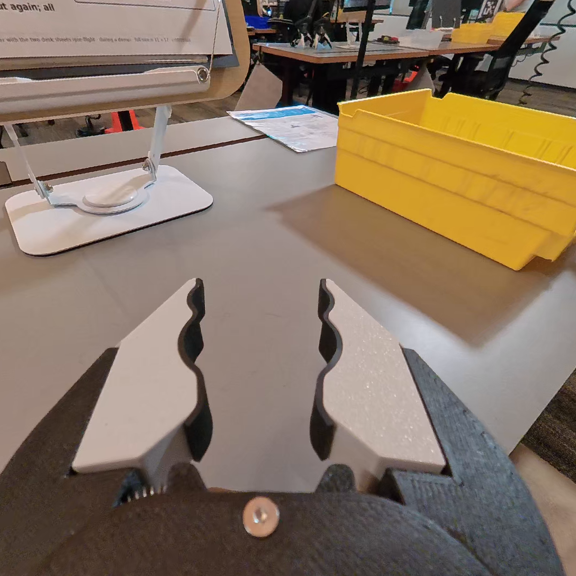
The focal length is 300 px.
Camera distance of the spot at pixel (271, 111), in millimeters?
782 millimeters
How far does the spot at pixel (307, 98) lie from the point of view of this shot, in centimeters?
334.5 centimeters
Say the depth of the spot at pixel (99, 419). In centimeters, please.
6.5 centimeters
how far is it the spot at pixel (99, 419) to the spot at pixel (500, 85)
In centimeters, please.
446.5 centimeters
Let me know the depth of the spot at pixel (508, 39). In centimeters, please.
293.1 centimeters
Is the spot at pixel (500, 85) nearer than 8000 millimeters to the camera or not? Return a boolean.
true
